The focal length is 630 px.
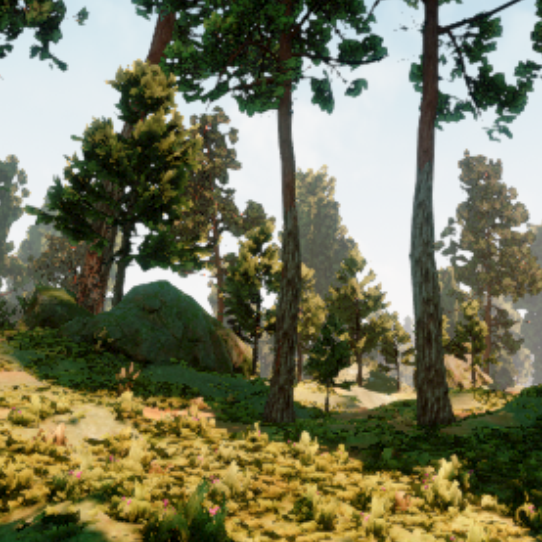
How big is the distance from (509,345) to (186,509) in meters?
73.7

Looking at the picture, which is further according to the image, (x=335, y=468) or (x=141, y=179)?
(x=141, y=179)

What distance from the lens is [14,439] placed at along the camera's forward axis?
9684 mm

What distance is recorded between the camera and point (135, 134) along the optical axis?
28.9 meters

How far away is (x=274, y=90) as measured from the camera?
57.5ft

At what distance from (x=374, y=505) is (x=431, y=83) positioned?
583 inches

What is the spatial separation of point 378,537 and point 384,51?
1690 centimetres

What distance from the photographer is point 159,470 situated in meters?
9.79

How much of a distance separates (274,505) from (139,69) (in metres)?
25.6

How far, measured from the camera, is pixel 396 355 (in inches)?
2066

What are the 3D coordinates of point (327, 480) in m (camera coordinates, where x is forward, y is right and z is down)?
(10.15, 0.97, 3.09)

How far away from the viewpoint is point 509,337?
73.5 meters

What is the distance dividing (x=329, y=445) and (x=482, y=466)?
3414 mm

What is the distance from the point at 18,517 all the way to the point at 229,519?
7.37 ft

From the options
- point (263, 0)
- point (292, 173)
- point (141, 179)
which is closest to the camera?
point (292, 173)

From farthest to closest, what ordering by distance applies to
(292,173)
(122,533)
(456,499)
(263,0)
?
(263,0)
(292,173)
(456,499)
(122,533)

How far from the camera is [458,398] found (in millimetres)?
21887

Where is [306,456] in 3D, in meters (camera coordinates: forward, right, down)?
(11.19, 0.71, 3.01)

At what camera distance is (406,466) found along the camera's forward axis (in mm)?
11676

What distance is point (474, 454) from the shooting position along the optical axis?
1213cm

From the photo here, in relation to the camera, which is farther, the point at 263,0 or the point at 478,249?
the point at 478,249

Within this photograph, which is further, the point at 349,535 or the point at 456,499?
the point at 456,499

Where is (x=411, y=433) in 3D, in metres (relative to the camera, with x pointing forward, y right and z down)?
(14.17, 3.20, 3.46)
